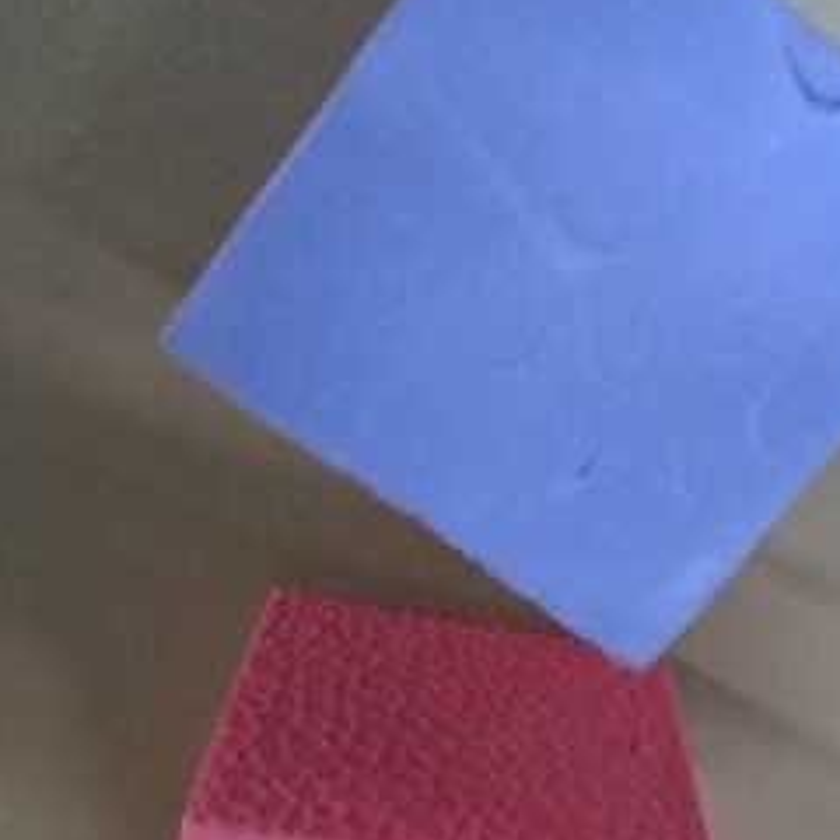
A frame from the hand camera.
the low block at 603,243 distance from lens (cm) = 12
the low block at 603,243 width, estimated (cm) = 6
